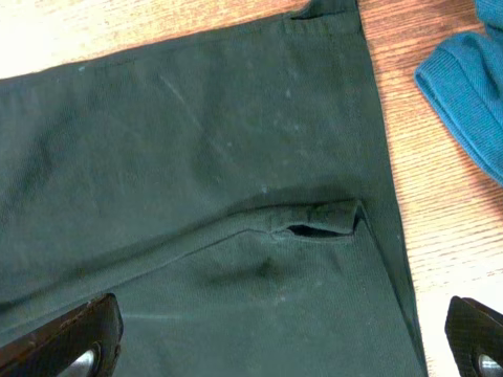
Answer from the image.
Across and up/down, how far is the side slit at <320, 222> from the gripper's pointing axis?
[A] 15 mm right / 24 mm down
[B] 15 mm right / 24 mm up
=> [A]
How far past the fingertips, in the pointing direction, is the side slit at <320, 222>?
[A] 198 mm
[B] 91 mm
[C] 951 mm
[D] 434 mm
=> [B]
